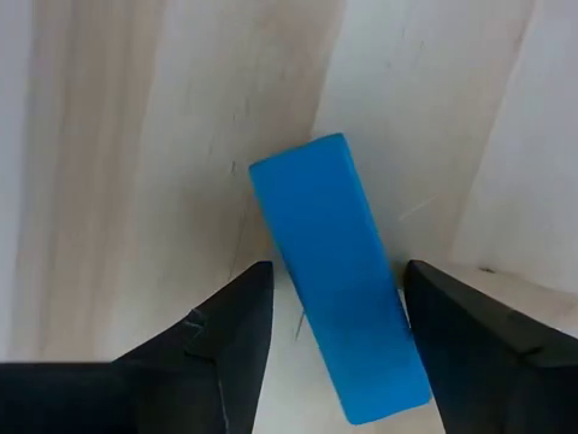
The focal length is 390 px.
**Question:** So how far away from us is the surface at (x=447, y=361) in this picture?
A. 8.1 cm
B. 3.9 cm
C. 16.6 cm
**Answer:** A.

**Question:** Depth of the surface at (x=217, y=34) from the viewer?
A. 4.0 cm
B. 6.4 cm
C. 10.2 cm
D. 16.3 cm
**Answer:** C.

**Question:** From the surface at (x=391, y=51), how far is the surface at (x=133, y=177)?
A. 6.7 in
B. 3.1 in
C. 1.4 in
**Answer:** B.

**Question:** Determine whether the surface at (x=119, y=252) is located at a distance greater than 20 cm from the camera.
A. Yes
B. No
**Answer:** B.

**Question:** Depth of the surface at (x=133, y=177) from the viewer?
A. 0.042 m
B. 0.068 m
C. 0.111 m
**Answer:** C.

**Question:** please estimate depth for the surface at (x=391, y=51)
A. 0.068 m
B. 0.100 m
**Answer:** B.

